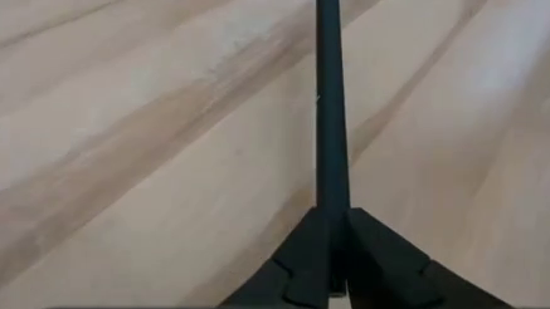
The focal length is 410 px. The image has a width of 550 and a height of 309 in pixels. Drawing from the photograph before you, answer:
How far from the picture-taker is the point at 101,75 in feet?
0.49

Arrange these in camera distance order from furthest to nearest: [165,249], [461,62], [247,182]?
1. [461,62]
2. [247,182]
3. [165,249]

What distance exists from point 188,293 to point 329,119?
65 millimetres

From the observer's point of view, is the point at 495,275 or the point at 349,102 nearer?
the point at 495,275

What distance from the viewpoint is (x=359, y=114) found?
0.17 meters

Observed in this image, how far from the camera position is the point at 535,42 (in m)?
0.25

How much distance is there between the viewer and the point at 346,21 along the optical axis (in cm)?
21.2

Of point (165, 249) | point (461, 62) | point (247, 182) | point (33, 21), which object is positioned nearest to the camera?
point (165, 249)

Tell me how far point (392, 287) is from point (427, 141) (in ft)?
0.39

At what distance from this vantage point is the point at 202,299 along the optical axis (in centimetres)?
11.2

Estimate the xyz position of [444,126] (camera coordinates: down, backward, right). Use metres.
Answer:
(-0.013, -0.181, 0.077)

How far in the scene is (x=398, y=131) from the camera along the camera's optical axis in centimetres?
17.1

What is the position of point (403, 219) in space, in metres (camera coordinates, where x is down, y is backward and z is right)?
(0.023, -0.144, 0.046)

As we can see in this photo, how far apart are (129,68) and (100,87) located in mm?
14

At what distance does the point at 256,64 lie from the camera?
17.5 centimetres

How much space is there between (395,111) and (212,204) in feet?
0.31

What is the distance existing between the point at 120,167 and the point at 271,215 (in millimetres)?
50

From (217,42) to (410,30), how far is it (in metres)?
0.11

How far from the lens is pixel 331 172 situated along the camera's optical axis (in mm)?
115

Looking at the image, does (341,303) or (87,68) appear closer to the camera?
(341,303)

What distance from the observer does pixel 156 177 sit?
13.1cm

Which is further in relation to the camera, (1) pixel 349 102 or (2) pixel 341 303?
(1) pixel 349 102

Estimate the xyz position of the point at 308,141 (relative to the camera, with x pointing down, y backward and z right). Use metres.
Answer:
(-0.005, -0.156, 0.013)
